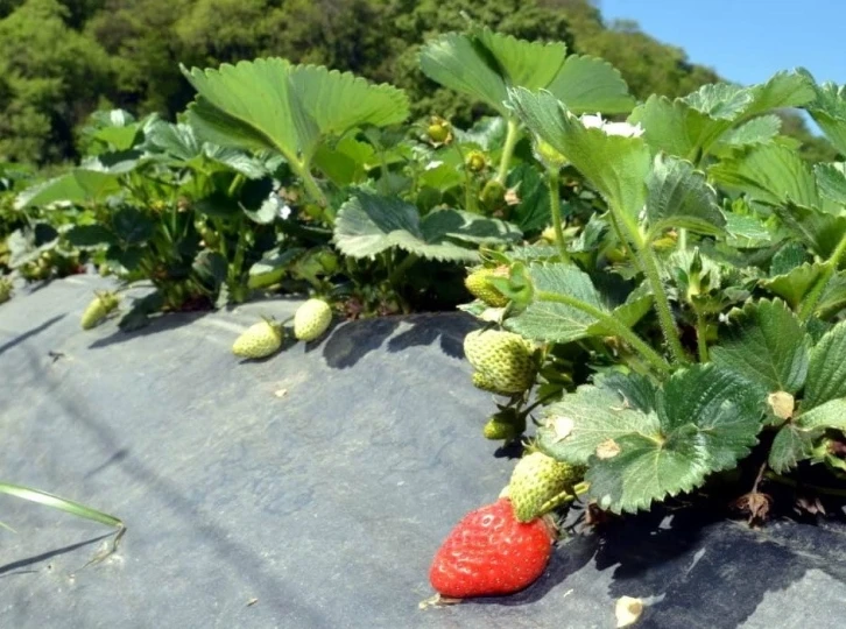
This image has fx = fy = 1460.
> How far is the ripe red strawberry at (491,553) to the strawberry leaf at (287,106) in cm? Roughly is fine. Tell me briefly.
The distance is about 32cm.
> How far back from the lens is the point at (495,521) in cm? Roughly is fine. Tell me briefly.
The point at (495,521) sits about 49cm away.
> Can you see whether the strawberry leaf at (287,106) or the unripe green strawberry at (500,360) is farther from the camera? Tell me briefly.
The strawberry leaf is further.
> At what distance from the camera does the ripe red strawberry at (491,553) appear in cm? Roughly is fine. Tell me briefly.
About 48cm from the camera.
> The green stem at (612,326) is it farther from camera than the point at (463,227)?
No.
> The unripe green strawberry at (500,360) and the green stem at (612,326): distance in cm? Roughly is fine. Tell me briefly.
Just about 6cm.
